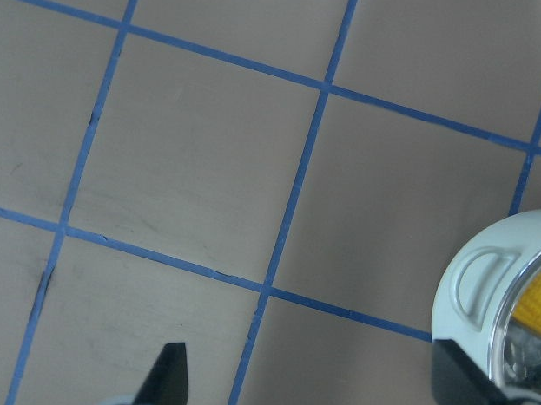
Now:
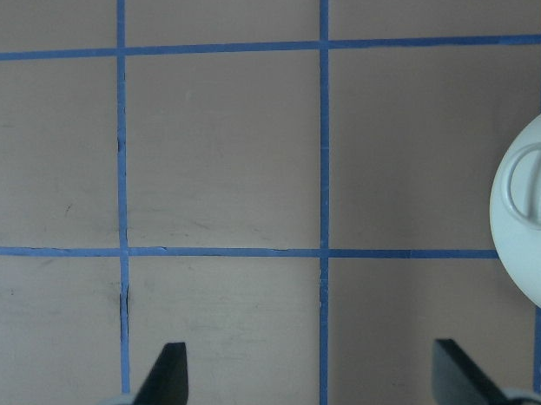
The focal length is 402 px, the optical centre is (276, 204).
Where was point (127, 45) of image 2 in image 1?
[132, 22]
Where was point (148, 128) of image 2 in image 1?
[127, 112]
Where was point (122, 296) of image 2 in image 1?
[44, 274]
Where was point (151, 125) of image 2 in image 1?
[131, 110]
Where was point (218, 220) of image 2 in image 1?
[169, 226]
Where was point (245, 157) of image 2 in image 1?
[216, 171]
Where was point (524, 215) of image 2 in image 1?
[466, 312]
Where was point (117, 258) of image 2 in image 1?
[52, 234]
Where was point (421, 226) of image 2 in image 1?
[367, 291]
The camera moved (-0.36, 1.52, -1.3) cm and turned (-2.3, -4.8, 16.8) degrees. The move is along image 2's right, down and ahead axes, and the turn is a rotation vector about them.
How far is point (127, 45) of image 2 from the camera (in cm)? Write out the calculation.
Same point in image 1: (132, 22)
Lens distortion: small
Corrected for the turn = (132, 22) rotated by (2.3, 4.8, -16.8) degrees = (119, 53)
Disparity in x = 119 − 127 = -8 px, too small to triangulate
Depth by eye ≈ 47.9 cm
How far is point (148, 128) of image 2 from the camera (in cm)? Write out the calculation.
Same point in image 1: (127, 112)
Lens distortion: small
Corrected for the turn = (127, 112) rotated by (2.3, 4.8, -16.8) degrees = (141, 139)
Disparity in y = 139 − 128 = 11 px
Pixels from centre = 139 − 204 = -65 px
Depth = (focal length × move down − pixels from centre × move ahead) ÷ disparity = (402 × 1.52 − (-65) × (-1.3)) ÷ 11 = (611.04 − 84.5) ÷ 11 = 526.54 ÷ 11 = 47.9 cm
